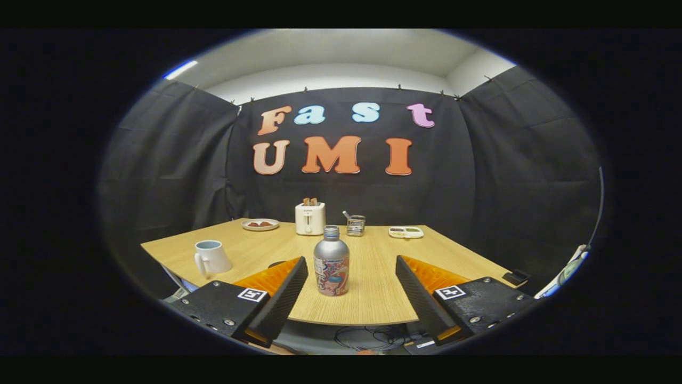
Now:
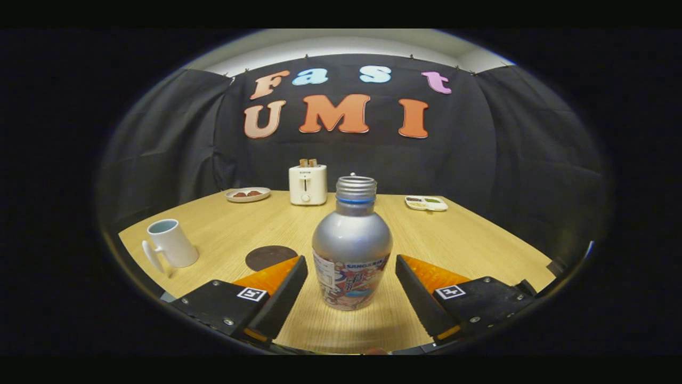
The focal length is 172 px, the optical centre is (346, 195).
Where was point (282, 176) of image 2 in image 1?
[287, 210]
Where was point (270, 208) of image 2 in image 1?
[280, 237]
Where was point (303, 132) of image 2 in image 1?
[305, 172]
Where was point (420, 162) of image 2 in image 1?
[405, 196]
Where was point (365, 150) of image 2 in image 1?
[357, 188]
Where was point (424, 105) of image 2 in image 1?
[408, 143]
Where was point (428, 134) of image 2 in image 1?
[411, 170]
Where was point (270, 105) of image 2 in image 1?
[276, 144]
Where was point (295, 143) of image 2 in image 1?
[298, 181]
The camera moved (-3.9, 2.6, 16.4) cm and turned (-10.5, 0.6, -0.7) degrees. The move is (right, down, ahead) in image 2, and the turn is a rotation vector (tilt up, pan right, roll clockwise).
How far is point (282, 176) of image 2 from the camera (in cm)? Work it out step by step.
In image 1: (287, 210)
Lens distortion: small
With the camera's turn undone = (287, 210) rotated by (10.5, -0.6, 0.7) degrees = (285, 178)
Disparity in x = 285 − 282 = 3 px, too small to triangulate
Depth by eye ≈ 93.8 cm
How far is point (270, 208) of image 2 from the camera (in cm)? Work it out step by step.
In image 1: (280, 237)
Lens distortion: too large to triangulate
Depth by eye ≈ 57.0 cm
